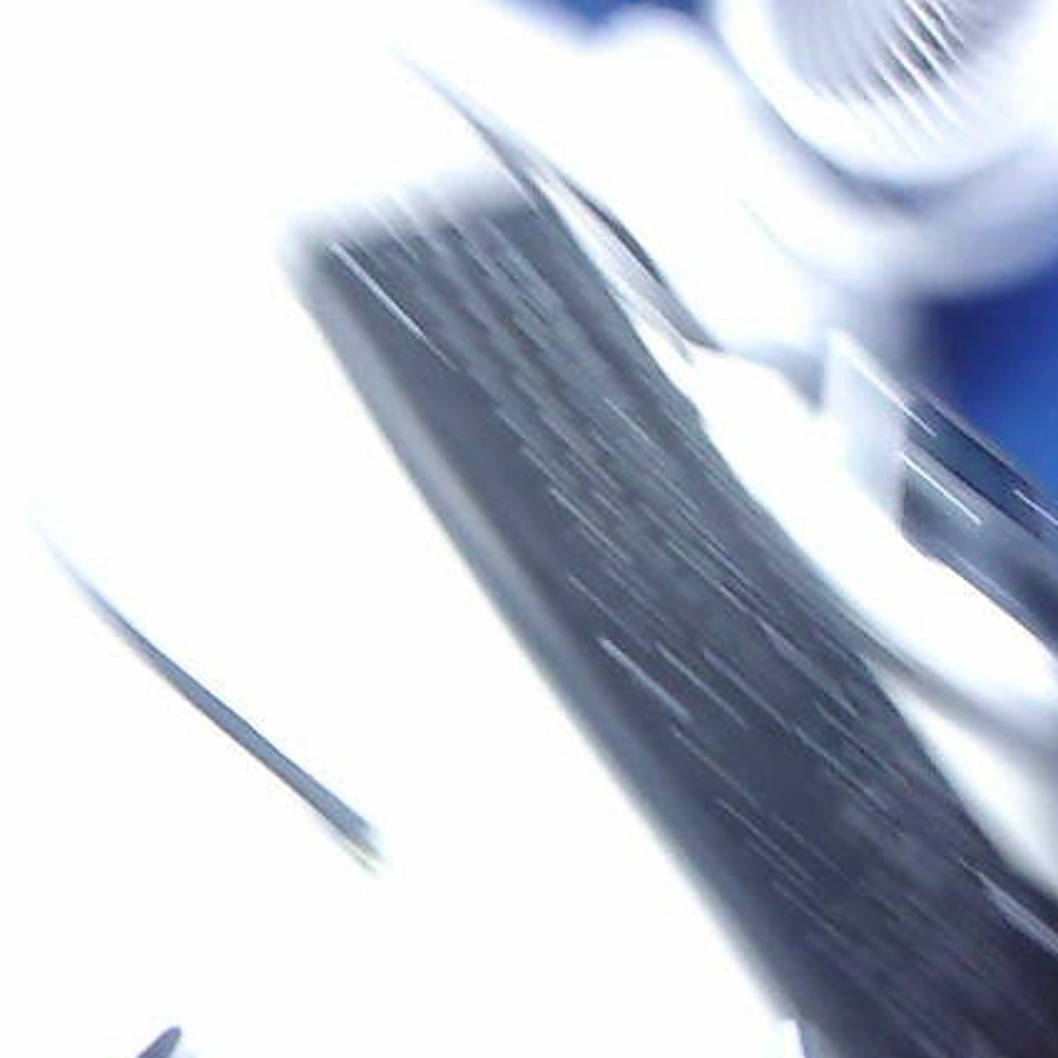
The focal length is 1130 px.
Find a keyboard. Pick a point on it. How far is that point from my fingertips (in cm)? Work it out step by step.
Where the fingertips would meet: at (493, 1034), depth ≈ 9.6 cm
Keyboard: at (698, 646), depth ≈ 48.7 cm
Forward = object depth − fingertip depth = 48.7 − 9.6 = 39.1 cm
Right of the fingertips ≈ 5.2 cm
Down from the fingertips ≈ -1.5 cm
Distance = √(forward² + right² + down²) = √(39.1² + 5.2² + (-1.5)²) = 39.5 cm
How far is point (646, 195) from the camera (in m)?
0.650
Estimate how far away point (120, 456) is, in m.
0.401
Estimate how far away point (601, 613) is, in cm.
46.8
